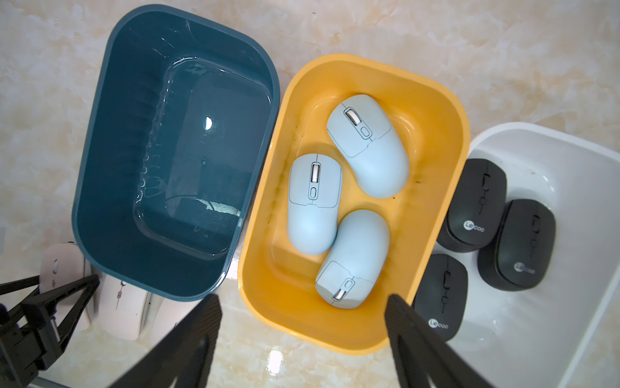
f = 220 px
How broad is the yellow bin in inches? Tell me briefly.
Answer:
The yellow bin has a width of 6.4 inches.
Tell me how wide the mouse at (x=365, y=138) is. In inches, please. Tell me briefly.
Answer:
Side to side, the width of the mouse at (x=365, y=138) is about 2.1 inches.
Give me the longest visible dimension of the yellow bin. In inches, please. Tell me briefly.
Answer:
The longest visible dimension of the yellow bin is 9.5 inches.
The mouse at (x=365, y=138) — how long is it in inches? Tell me briefly.
Answer:
Taking its longest dimension, the mouse at (x=365, y=138) measures about 4.2 inches.
